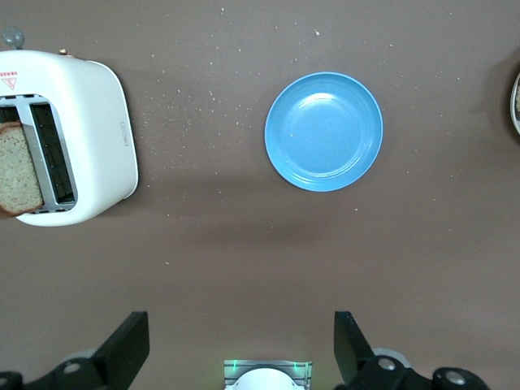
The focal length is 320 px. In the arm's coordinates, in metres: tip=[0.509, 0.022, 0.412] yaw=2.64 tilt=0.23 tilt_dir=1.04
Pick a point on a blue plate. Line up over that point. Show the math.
Blue plate: pixel (323, 125)
Where the gripper would land: (258, 160)
Error right in the picture: about 0.114 m
Error up in the picture: about 0.059 m
Picture right, in the arm's axes = (cos(yaw), sin(yaw)) = (cos(2.64), sin(2.64)) = (-0.877, 0.481)
Picture up, in the arm's axes = (-sin(yaw), cos(yaw)) = (-0.481, -0.877)
Move = error right * picture right + error up * picture up = 0.114 * (-0.877, 0.481) + 0.059 * (-0.481, -0.877) = (-0.128, 0.003) m
New position = tip + move = (0.509, 0.022) + (-0.128, 0.003) = (0.381, 0.025) m
Length of the move = sqrt((-0.128)^2 + 0.003^2) = 0.128 m
Lined up before the move (within 0.02 m)? 0.128 >= 0.02, so no
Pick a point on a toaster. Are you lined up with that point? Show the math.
Toaster: pixel (67, 101)
Where the gripper would land: (258, 160)
Error right in the picture: about -0.226 m
Error up in the picture: about 0.108 m
Picture right, in the arm's axes = (cos(yaw), sin(yaw)) = (cos(2.64), sin(2.64)) = (-0.877, 0.481)
Picture up, in the arm's axes = (-sin(yaw), cos(yaw)) = (-0.481, -0.877)
Move = error right * picture right + error up * picture up = -0.226 * (-0.877, 0.481) + 0.108 * (-0.481, -0.877) = (0.146, -0.203) m
New position = tip + move = (0.509, 0.022) + (0.146, -0.203) = (0.655, -0.181) m
Length of the move = sqrt(0.146^2 + (-0.203)^2) = 0.250 m
Lined up (within 0.02 m)? 0.250 >= 0.02, so no
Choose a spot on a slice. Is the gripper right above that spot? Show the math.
Slice: pixel (20, 194)
Where the gripper would land: (258, 160)
Error right in the picture: about -0.285 m
Error up in the picture: about 0.002 m
Picture right, in the arm's axes = (cos(yaw), sin(yaw)) = (cos(2.64), sin(2.64)) = (-0.877, 0.481)
Picture up, in the arm's axes = (-sin(yaw), cos(yaw)) = (-0.481, -0.877)
Move = error right * picture right + error up * picture up = -0.285 * (-0.877, 0.481) + 0.002 * (-0.481, -0.877) = (0.249, -0.139) m
New position = tip + move = (0.509, 0.022) + (0.249, -0.139) = (0.758, -0.117) m
Length of the move = sqrt(0.249^2 + (-0.139)^2) = 0.285 m
Lined up (within 0.02 m)? 0.285 >= 0.02, so no
